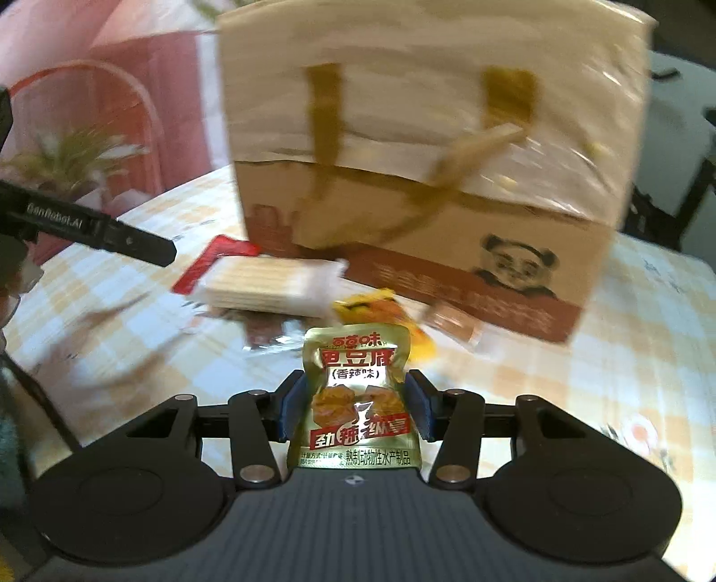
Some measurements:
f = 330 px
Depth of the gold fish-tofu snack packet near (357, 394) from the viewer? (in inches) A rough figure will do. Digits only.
5
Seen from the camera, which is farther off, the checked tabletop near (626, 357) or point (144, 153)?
point (144, 153)
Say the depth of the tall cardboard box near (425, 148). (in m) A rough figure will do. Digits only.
0.17
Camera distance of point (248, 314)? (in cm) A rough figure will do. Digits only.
23
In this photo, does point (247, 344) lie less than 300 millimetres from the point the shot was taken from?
yes
